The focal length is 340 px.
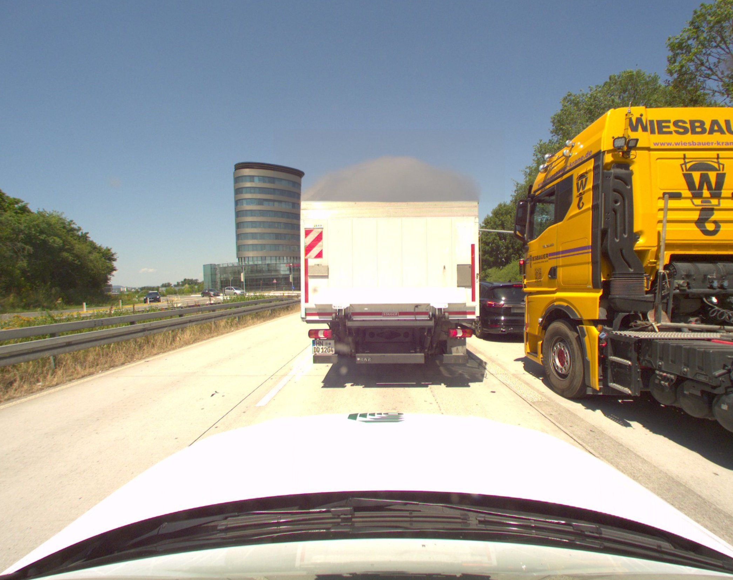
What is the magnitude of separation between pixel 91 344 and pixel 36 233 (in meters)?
31.6

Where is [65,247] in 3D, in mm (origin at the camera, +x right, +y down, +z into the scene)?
(-29595, -4131, 33850)

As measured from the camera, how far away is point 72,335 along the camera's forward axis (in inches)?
277

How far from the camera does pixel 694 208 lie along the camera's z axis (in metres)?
3.90

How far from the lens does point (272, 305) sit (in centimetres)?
1783

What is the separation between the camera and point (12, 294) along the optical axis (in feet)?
84.5

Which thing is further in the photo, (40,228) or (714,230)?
(40,228)

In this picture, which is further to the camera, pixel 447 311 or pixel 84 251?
pixel 84 251

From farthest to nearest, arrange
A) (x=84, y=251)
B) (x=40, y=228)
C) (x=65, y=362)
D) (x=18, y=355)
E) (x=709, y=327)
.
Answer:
(x=84, y=251) > (x=40, y=228) > (x=65, y=362) > (x=18, y=355) > (x=709, y=327)

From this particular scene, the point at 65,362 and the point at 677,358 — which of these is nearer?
the point at 677,358

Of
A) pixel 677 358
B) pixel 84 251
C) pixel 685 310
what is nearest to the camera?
pixel 677 358

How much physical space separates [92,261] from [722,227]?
5147 cm

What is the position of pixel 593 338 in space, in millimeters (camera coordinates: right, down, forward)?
(2672, 560, 3980)

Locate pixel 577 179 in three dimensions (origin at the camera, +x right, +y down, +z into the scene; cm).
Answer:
(274, -142, 437)

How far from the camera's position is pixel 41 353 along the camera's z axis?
581 cm

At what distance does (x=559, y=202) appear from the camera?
475 centimetres

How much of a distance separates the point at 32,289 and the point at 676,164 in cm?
4322

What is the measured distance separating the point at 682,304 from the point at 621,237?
118 cm

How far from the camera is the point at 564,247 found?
15.1 feet

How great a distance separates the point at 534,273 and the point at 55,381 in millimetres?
7984

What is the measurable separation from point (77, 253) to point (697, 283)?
45762 millimetres

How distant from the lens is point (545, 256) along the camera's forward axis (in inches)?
198

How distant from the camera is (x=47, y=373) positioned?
597cm
